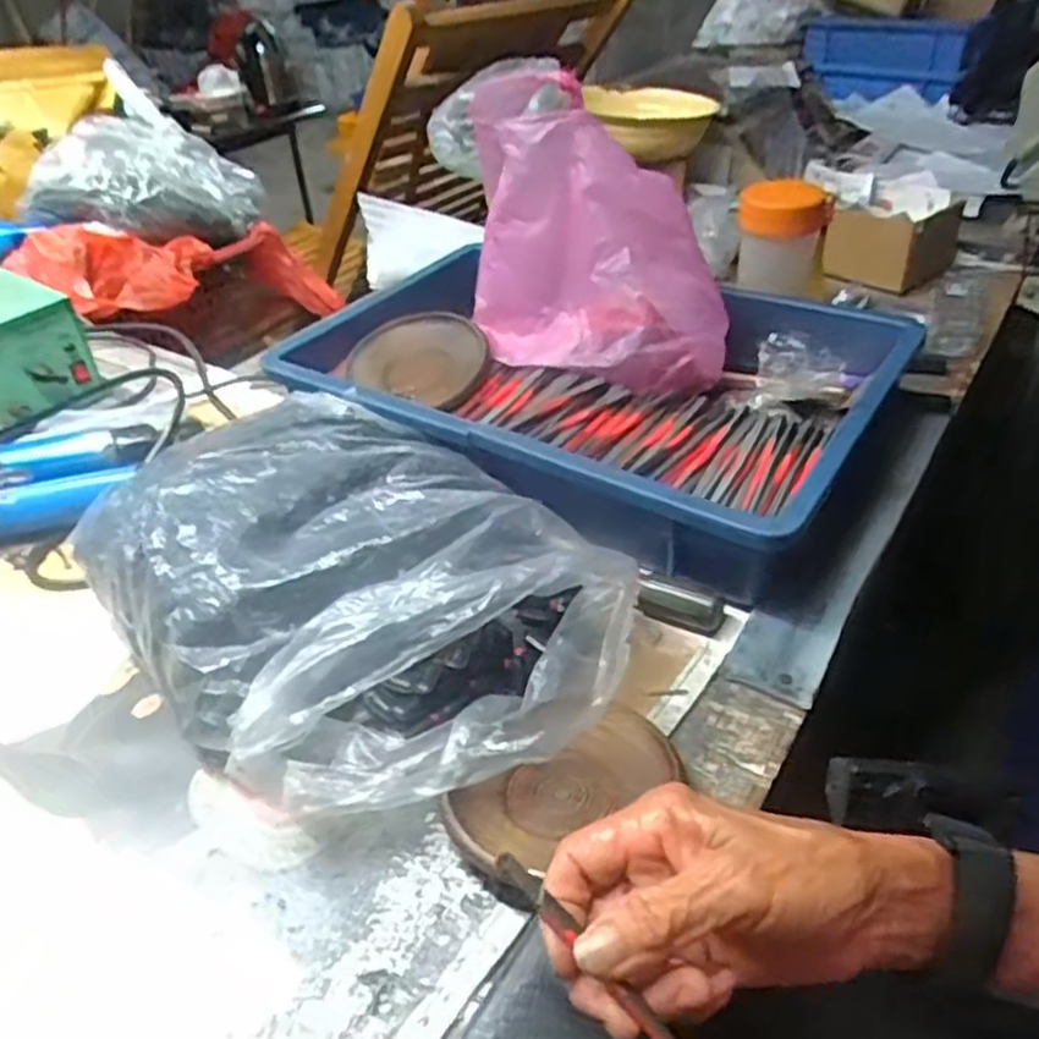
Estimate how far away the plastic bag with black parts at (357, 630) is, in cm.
50.1
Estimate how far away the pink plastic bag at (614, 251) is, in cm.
62.0
